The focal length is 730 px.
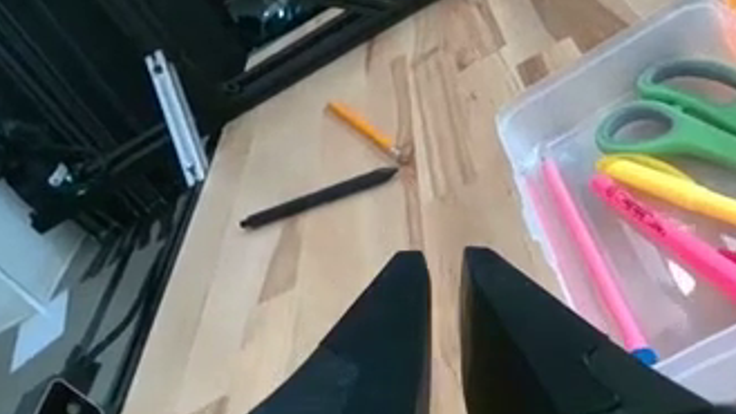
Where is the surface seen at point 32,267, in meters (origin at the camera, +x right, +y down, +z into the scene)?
(-1.512, 0.268, 3.287)

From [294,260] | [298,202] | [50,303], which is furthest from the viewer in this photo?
[50,303]

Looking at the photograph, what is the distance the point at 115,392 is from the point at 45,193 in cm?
46.9

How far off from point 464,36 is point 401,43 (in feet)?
0.295

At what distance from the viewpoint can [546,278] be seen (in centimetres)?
35.0

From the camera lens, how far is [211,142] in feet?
2.581

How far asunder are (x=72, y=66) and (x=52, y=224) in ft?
7.539

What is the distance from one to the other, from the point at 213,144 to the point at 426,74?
0.283 metres

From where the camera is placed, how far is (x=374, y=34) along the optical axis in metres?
0.749

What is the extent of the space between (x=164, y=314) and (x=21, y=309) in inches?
120.80

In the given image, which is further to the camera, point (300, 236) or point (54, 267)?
point (54, 267)

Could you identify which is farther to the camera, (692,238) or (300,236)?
(300,236)

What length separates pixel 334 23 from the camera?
30.77 inches

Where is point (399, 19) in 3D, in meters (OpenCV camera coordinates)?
(0.032, -0.195, 0.741)

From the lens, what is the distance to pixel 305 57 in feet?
2.554

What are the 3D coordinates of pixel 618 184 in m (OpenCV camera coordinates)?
(0.123, -0.011, 0.356)

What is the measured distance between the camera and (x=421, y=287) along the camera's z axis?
91 mm

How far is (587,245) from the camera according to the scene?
339 mm

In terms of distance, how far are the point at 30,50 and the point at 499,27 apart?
9.001ft

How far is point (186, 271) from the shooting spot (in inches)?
22.87

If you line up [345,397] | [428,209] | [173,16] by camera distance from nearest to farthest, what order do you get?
[345,397] → [428,209] → [173,16]

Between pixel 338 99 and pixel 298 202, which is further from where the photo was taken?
pixel 338 99

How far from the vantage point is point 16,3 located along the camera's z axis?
279.0cm
